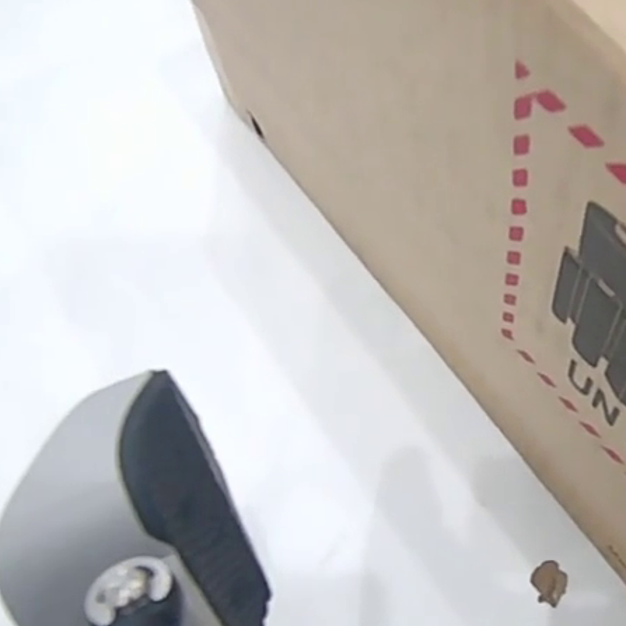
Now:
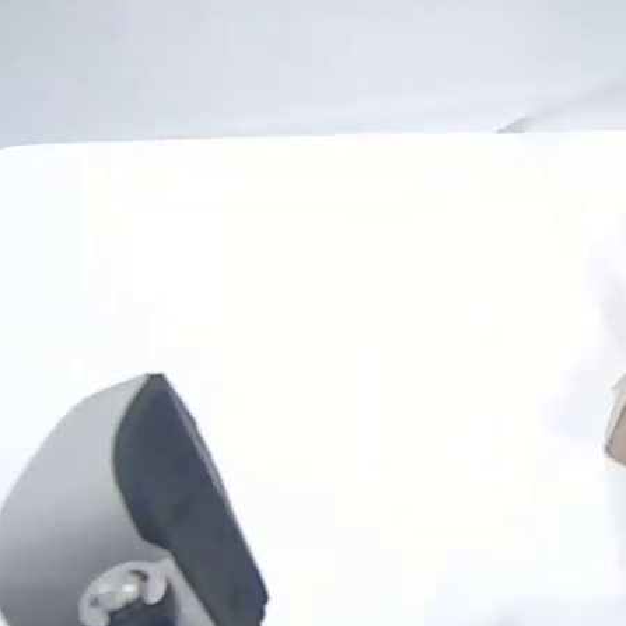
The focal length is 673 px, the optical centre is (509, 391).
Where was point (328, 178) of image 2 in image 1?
out of view
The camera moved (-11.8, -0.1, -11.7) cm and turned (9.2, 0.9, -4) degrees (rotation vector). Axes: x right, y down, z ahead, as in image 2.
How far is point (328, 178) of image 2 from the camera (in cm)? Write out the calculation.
Same point in image 1: out of view, so can't triangulate
Depth ≈ 44.0 cm
